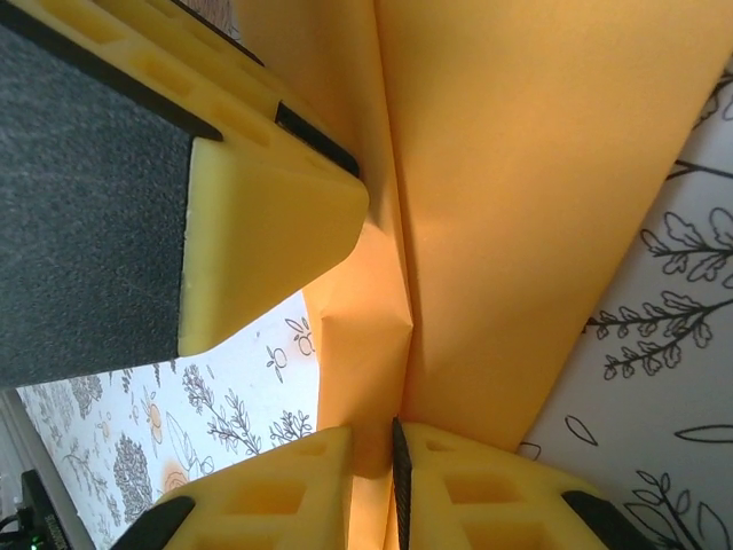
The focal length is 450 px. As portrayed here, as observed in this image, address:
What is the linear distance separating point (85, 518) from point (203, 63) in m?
0.343

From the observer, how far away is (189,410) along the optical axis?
0.172m

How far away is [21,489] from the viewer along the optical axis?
0.418m

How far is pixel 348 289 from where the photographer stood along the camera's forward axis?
0.102 metres

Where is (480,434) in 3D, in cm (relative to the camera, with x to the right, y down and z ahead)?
(2.1, 3.0, 8.4)

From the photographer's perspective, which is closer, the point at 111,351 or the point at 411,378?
the point at 111,351

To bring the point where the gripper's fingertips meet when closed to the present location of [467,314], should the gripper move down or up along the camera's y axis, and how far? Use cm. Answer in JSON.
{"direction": "up", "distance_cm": 2.8}

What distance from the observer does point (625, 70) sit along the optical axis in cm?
6.2

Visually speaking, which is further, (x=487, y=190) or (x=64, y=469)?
(x=64, y=469)

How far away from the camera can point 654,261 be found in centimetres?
6.3

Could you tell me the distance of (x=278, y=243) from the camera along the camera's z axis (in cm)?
7.0

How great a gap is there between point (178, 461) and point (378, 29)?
17.8 centimetres

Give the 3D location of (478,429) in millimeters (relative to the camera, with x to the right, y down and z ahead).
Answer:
(20, 29, 84)

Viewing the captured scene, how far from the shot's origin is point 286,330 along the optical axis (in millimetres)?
124

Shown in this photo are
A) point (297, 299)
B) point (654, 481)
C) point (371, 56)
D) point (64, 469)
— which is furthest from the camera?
point (64, 469)

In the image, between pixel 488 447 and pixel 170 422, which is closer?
pixel 488 447

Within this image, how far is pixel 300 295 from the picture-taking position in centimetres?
11.8

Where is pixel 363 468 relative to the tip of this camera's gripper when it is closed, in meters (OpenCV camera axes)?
(-0.003, 0.007, 0.004)

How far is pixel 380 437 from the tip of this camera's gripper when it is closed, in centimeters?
0.2

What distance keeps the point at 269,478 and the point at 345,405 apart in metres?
0.030

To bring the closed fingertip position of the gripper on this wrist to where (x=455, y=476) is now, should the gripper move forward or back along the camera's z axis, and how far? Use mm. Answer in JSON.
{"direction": "back", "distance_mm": 23}

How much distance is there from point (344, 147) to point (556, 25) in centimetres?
4.6

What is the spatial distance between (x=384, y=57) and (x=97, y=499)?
1.035ft

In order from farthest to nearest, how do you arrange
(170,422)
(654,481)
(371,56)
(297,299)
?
(170,422) > (297,299) > (371,56) > (654,481)

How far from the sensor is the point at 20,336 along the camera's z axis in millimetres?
62

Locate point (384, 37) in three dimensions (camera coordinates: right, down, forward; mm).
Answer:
(3, -48, 89)
